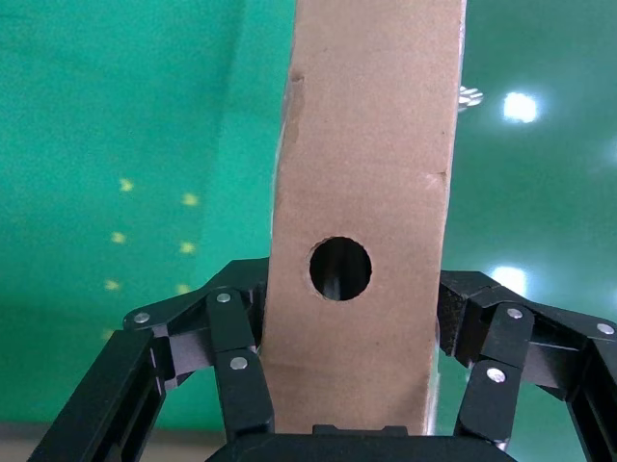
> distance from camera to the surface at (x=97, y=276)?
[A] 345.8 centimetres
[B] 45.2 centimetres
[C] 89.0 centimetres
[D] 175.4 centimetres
[B]
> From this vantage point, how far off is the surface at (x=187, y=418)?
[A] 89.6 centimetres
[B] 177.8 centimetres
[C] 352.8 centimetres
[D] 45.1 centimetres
[D]
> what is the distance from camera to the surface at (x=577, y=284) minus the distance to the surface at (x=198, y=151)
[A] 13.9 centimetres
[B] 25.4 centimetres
[A]
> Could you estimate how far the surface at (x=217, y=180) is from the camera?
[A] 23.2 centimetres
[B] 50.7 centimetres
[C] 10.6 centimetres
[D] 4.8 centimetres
[B]
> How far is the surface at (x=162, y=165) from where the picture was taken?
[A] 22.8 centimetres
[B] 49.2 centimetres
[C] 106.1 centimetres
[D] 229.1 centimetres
[B]
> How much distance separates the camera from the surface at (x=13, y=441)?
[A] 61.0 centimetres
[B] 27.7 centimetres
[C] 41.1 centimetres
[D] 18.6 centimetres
[C]
